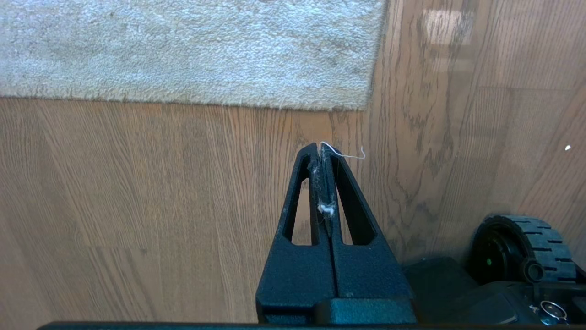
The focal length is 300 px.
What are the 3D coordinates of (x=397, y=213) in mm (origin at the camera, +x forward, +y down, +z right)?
(508, 72, 180)

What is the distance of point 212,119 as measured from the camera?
1.456ft

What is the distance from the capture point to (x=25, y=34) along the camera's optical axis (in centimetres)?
39.4

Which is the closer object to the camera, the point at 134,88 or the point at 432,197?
the point at 134,88

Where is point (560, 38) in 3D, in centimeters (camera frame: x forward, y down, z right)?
(37.6, -17.1, 34.5)

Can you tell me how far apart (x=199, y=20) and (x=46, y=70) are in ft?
0.78

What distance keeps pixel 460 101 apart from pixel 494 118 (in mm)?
59

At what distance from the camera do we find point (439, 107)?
423mm

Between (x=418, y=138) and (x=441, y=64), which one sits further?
(x=418, y=138)

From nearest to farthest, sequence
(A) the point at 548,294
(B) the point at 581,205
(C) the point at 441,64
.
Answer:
(A) the point at 548,294, (C) the point at 441,64, (B) the point at 581,205

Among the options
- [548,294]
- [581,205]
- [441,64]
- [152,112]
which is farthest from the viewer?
[581,205]

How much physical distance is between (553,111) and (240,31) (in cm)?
45.0

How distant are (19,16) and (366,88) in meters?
0.47

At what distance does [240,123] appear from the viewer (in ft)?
1.46

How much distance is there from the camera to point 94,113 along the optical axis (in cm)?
44.9

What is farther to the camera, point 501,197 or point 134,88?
point 501,197

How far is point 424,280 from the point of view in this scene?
0.46 metres

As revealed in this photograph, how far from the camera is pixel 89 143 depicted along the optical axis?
1.548 feet

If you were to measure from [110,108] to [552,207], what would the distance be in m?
0.73

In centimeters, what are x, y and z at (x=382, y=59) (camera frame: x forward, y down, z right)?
(39.8, -15.1, 12.2)

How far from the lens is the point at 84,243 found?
568mm

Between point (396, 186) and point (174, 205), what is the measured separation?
378 mm

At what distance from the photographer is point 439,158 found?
458 mm
